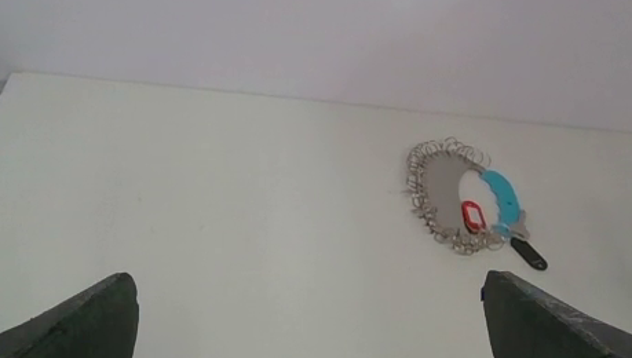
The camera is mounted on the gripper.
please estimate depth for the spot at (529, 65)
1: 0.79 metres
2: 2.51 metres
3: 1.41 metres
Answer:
1
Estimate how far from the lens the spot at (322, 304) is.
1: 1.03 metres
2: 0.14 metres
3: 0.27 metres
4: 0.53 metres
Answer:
4
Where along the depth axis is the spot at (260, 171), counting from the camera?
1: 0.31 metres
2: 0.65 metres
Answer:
2
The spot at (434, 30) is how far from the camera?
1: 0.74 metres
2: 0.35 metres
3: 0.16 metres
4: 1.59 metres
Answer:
1
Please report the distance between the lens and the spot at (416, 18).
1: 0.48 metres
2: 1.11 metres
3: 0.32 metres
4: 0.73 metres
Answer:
4
